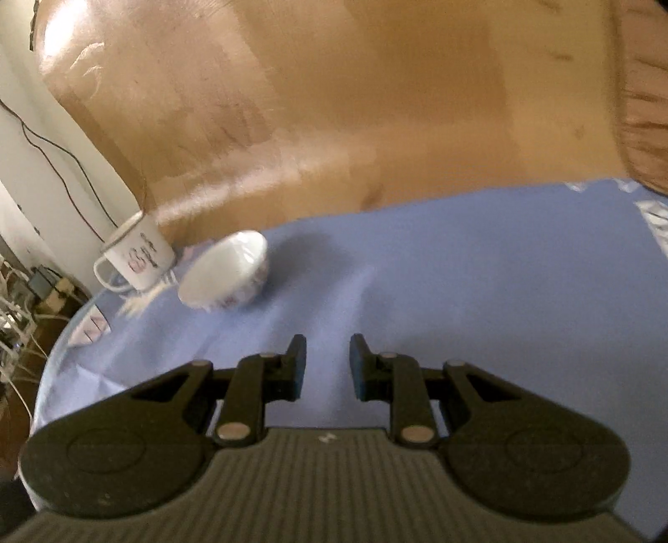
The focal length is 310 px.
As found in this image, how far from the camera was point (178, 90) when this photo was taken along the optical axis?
1.012 ft

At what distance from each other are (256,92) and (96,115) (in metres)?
0.300

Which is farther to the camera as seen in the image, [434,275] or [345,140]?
[345,140]

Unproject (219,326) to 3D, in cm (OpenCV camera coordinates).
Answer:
(-9.1, 4.6, 24.6)

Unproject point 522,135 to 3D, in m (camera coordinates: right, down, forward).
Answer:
(0.194, -0.135, 0.242)

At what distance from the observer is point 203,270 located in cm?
27.5

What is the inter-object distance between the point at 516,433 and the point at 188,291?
253 mm

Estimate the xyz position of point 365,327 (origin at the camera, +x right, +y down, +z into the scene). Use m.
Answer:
(0.023, 0.035, 0.186)

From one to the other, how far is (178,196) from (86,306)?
0.741ft

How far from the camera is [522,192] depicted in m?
0.210

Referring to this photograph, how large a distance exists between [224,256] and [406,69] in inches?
10.00

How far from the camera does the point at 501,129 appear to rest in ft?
0.817

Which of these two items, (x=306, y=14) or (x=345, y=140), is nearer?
(x=306, y=14)

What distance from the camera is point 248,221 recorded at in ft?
1.285

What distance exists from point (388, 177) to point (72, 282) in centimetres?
59.7

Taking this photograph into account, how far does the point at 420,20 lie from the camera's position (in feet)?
0.667

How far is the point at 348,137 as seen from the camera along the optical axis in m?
0.313

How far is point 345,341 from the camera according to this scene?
183 millimetres

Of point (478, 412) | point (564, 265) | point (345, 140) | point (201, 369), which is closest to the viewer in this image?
point (478, 412)

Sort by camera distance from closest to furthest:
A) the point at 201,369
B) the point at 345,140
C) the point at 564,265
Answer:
the point at 201,369 < the point at 564,265 < the point at 345,140

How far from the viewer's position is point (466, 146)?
270mm

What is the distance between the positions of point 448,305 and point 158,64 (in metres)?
0.418
